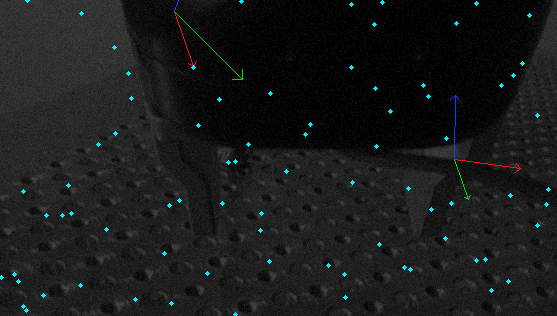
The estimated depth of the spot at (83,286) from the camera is 20 centimetres.
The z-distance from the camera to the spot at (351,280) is 22 centimetres.
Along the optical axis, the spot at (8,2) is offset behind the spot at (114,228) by 121 centimetres.
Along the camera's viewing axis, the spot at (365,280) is 22 centimetres out.
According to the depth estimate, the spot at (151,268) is 21 centimetres from the camera.
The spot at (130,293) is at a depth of 20 centimetres.
